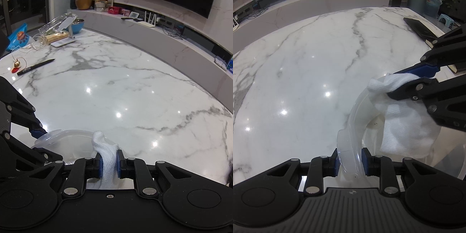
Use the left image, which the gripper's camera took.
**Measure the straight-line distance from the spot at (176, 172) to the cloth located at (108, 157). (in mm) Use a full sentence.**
From the spot at (176, 172) to the cloth located at (108, 157) it is 64 millimeters.

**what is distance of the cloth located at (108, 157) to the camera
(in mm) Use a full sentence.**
In this image, the depth of the cloth located at (108, 157) is roughly 120 millimeters.

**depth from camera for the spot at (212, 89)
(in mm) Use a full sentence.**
Measured from the camera, the spot at (212, 89) is 1105 millimeters away.

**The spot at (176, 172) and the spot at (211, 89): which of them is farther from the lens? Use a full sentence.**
Looking at the spot at (176, 172) and the spot at (211, 89), the one further back is the spot at (211, 89).

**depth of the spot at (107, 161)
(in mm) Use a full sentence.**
The depth of the spot at (107, 161) is 117 millimeters.

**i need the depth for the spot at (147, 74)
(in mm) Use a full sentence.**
The distance between the lens and the spot at (147, 74) is 414 millimeters.

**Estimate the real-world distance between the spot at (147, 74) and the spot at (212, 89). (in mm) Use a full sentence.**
Measured point to point, the spot at (147, 74) and the spot at (212, 89) are 1141 millimeters apart.

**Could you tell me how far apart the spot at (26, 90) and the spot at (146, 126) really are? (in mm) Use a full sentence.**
Taking depth into account, the spot at (26, 90) and the spot at (146, 126) are 331 millimeters apart.

